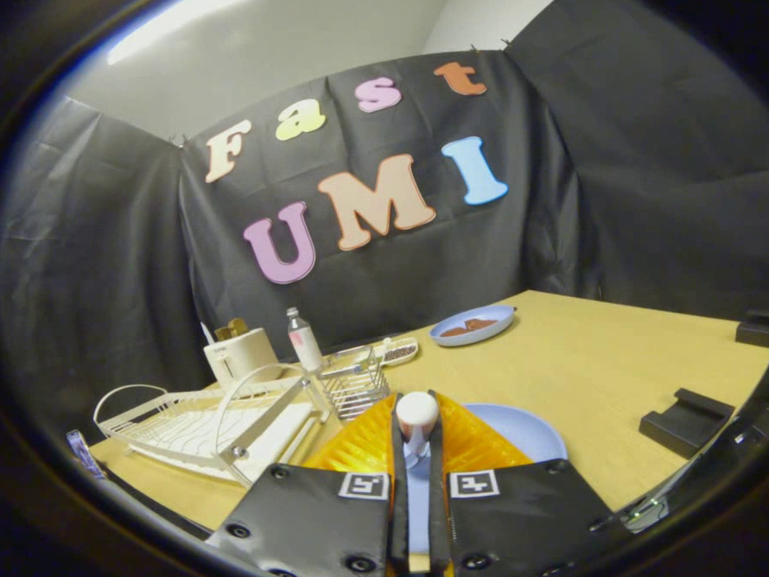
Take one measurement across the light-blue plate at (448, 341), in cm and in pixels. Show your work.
True size ≈ 19.9 cm
Edges: (432, 338), (513, 313)
Size in pixels = sqrt((513 - 432)^2 + (338 - 313)^2) = 85 px
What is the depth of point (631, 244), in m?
0.737
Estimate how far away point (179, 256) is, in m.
0.843
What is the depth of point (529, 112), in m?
0.839
